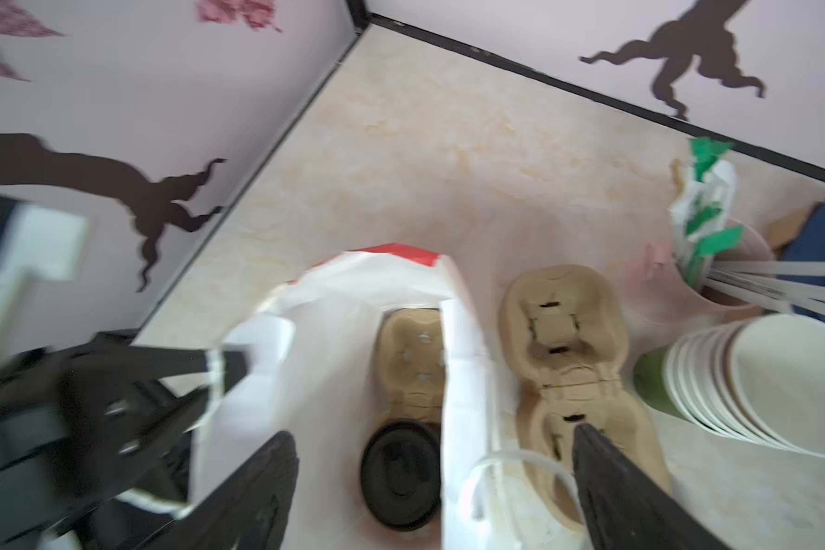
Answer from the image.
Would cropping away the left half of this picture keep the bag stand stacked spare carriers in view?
Yes
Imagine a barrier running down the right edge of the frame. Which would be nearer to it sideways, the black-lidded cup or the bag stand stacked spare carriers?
The bag stand stacked spare carriers
